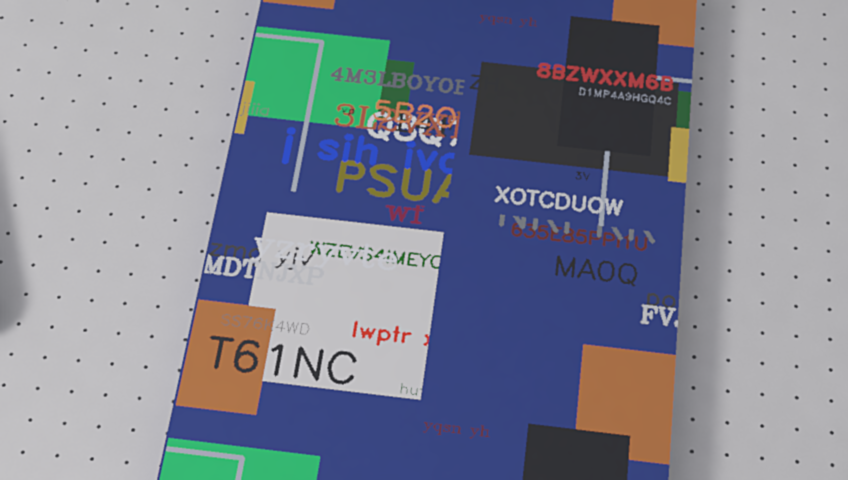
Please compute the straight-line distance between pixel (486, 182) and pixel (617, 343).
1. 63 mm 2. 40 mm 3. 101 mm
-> 1.
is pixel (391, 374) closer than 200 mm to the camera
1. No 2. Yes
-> 1.
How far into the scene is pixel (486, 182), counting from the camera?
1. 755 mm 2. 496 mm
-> 2.
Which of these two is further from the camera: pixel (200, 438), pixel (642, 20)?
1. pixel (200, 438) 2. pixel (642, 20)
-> 2.
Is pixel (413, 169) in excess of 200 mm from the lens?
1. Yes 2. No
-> 1.
